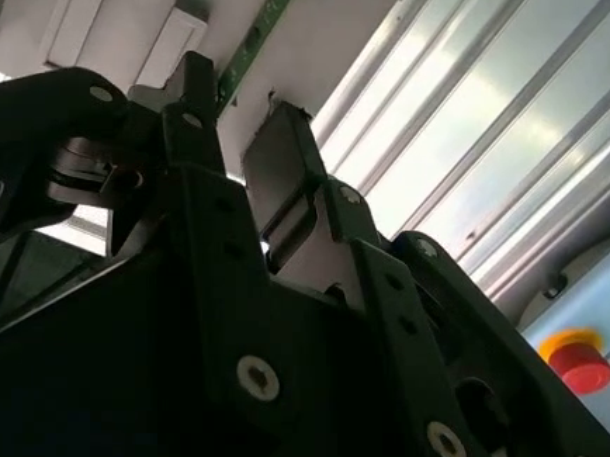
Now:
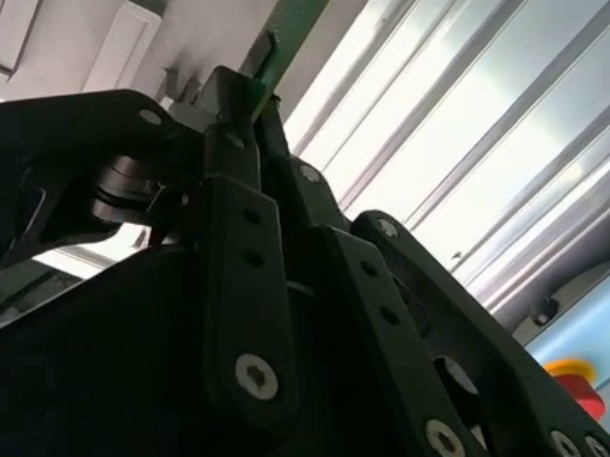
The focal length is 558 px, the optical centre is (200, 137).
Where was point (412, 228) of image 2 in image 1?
[430, 211]
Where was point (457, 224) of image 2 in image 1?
[468, 208]
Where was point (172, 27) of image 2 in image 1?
[214, 32]
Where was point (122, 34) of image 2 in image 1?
[172, 38]
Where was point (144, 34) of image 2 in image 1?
[191, 38]
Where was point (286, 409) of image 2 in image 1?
on the gripper
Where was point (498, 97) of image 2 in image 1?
[506, 87]
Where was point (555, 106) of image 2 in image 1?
[559, 94]
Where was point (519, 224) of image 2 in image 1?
[528, 205]
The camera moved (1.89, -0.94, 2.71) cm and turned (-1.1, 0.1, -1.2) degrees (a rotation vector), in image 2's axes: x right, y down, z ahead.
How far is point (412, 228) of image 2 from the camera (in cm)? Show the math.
Match in image 1: (430, 211)
Lens distortion: small
With the camera's turn undone = (430, 211) rotated by (1.1, -0.1, 1.2) degrees = (427, 205)
Parallax in y = 205 - 228 = -23 px
Pixels from centre = 205 - 137 = 68 px
Depth = (focal length * move down - pixels from centre * move ahead) / parallax = (558 * (-0.94) - 68 * 2.71) / (-23) = (-524.52 - 184.28) / (-23) = -708.8 / (-23) = 30.8 cm
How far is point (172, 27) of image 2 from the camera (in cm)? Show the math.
Match in image 1: (214, 32)
Lens distortion: small
With the camera's turn undone = (214, 32) rotated by (1.1, -0.1, 1.2) degrees = (215, 21)
Parallax in x = 215 - 172 = 43 px
Pixels from centre = 215 - 200 = 15 px
Depth = (focal length * move right - pixels from centre * move ahead) / parallax = (558 * 1.89 - 15 * 2.71) / 43 = (1054.62 - 40.65) / 43 = 1013.97 / 43 = 23.6 cm
